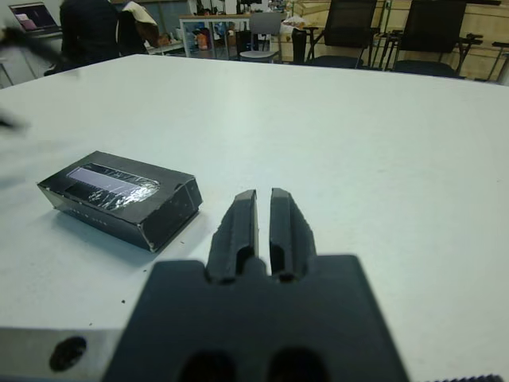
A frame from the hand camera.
Operator: Could a parallel gripper set to 9.1 centimeters close around the box? True or false?
Robot: true
